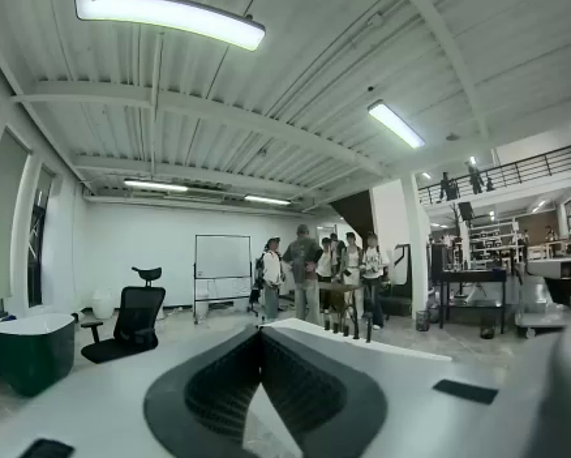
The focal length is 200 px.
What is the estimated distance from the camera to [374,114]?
177.5 cm

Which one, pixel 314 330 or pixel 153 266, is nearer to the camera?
pixel 314 330

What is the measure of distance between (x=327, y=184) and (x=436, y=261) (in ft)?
10.938

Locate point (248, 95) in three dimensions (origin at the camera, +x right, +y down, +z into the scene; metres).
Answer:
(-0.360, -1.419, 1.834)

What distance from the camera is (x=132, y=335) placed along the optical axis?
4.543ft

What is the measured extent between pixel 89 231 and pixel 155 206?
1.618 meters

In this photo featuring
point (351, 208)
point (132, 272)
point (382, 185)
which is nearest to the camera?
point (132, 272)

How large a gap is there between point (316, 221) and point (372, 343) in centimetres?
536.6

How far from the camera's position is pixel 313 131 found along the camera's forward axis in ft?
8.444

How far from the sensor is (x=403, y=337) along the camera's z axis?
8.082 feet

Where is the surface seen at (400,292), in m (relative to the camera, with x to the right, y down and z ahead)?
(2.415, 1.307, 3.785)

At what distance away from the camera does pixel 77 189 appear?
8.269 ft

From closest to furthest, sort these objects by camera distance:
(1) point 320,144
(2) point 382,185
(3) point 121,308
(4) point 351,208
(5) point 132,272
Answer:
(3) point 121,308 → (1) point 320,144 → (5) point 132,272 → (2) point 382,185 → (4) point 351,208

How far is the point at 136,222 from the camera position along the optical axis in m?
3.664

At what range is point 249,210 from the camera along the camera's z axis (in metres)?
5.087

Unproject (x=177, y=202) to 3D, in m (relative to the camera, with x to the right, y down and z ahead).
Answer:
(-2.382, -0.591, 3.964)

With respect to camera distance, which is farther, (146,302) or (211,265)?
(211,265)

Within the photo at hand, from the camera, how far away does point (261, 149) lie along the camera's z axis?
2.963 metres

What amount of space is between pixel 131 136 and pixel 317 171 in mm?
3353

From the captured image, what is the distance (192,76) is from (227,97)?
0.440m

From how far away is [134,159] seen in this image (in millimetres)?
2637

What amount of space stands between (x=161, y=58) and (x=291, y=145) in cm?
213.6
